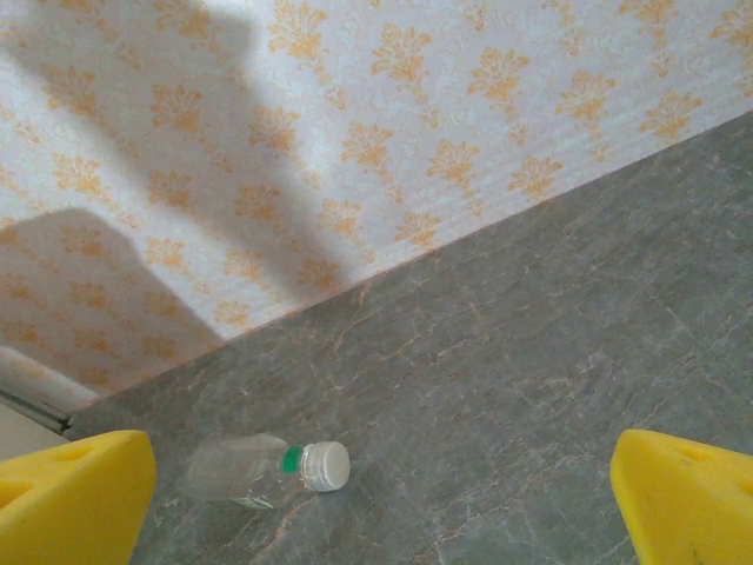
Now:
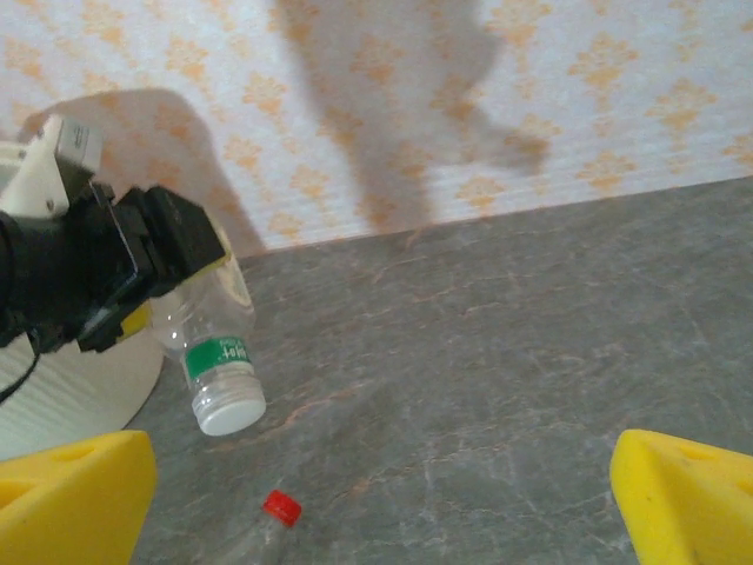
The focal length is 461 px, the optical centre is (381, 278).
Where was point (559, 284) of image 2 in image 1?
[523, 303]
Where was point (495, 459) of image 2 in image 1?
[509, 520]
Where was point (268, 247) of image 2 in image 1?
[221, 340]
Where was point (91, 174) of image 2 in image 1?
moved
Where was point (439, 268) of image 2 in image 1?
[398, 318]
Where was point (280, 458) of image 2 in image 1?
out of view
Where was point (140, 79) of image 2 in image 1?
[35, 207]
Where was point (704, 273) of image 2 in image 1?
[661, 254]
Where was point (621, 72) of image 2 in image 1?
[519, 79]
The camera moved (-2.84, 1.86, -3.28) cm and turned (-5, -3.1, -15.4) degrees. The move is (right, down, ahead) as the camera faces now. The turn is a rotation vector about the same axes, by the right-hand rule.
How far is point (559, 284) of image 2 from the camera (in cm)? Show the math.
Same point in image 1: (523, 303)
Lens distortion: small
Without the rotation = (523, 303) rotated by (5, 3.1, 15.4) degrees = (543, 304)
Disparity in y = 304 − 284 = 20 px
Pixels from centre = 304 − 278 = 26 px
Depth = (focal length × move down − pixels from centre × move ahead) ÷ disparity = (461 × 1.86 − 26 × (-3.28)) ÷ 20 = (857.46 − (-85.28)) ÷ 20 = 942.74 ÷ 20 = 47.1 cm
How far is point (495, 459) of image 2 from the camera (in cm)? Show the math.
Same point in image 1: (509, 520)
Lens distortion: small
Without the rotation = (509, 520) rotated by (5, 3.1, 15.4) degrees = (468, 501)
Disparity in y = 501 − 459 = 42 px
Pixels from centre = 501 − 278 = 223 px
Depth = (focal length × move down − pixels from centre × move ahead) ÷ disparity = (461 × 1.86 − 223 × (-3.28)) ÷ 42 = (857.46 − (-731.44)) ÷ 42 = 1588.9 ÷ 42 = 37.8 cm
